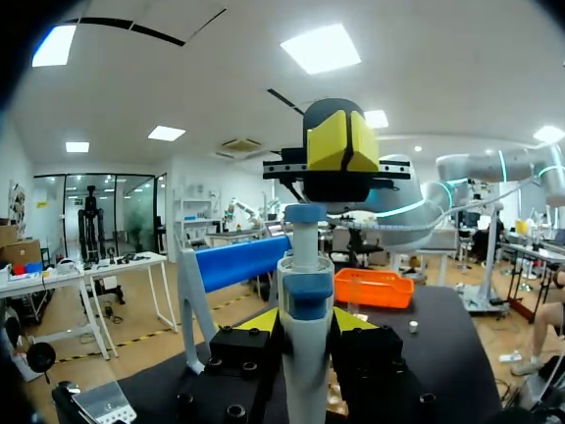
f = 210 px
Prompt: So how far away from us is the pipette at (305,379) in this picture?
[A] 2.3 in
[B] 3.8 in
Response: B

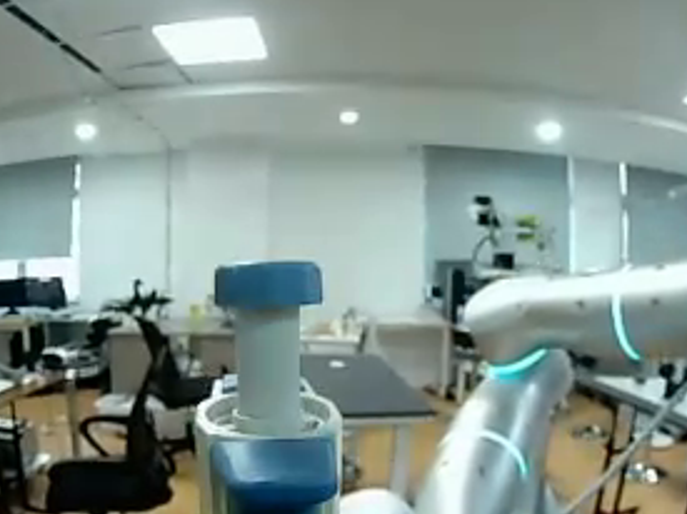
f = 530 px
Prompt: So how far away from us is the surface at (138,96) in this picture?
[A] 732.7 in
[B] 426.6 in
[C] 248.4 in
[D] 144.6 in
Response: D

